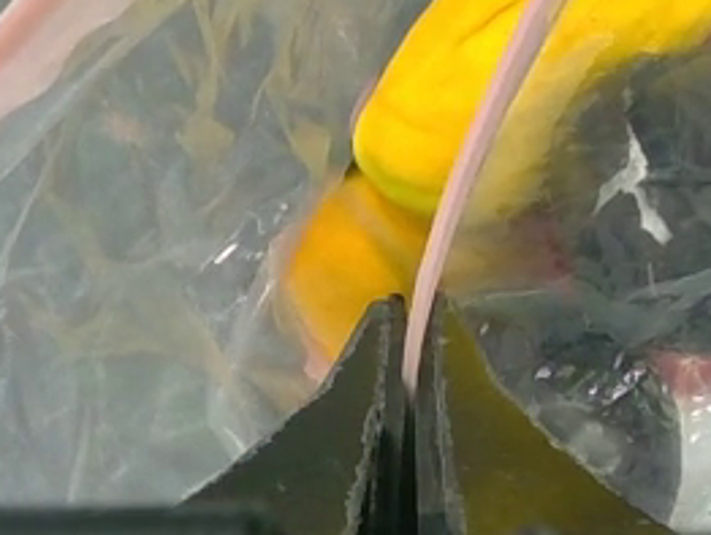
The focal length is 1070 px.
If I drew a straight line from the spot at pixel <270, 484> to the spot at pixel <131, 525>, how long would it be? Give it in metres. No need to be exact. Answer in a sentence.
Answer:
distance from the spot at pixel <270, 484> to the spot at pixel <131, 525> is roughly 0.05m
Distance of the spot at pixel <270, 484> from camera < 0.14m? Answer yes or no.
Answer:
Yes.
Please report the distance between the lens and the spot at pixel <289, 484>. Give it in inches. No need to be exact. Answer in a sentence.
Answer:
The distance between the lens and the spot at pixel <289, 484> is 3in.
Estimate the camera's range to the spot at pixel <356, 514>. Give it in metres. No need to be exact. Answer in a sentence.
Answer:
The spot at pixel <356, 514> lies at roughly 0.08m from the camera.
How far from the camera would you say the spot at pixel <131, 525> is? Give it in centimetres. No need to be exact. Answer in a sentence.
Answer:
The spot at pixel <131, 525> is at a depth of 4cm.
